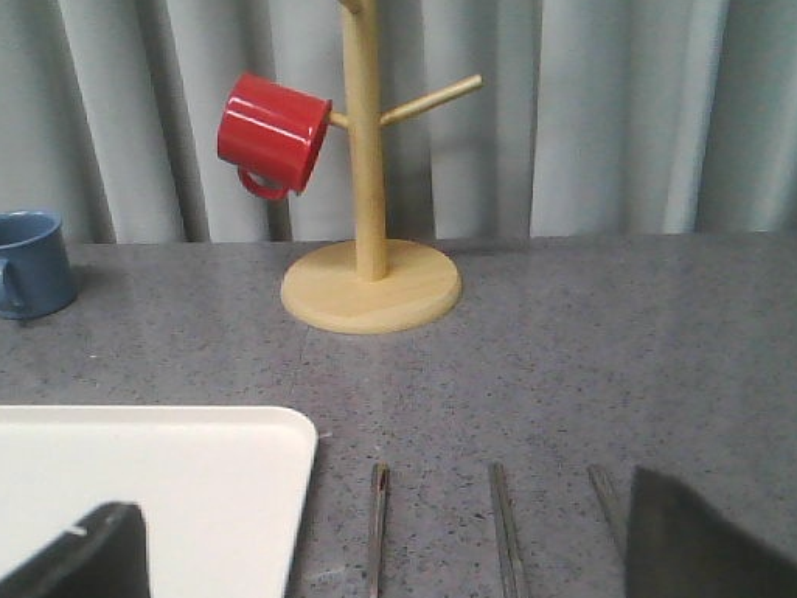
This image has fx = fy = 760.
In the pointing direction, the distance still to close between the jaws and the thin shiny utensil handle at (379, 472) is 11.4in.
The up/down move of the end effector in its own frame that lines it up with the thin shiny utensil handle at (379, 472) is 6.1in down.
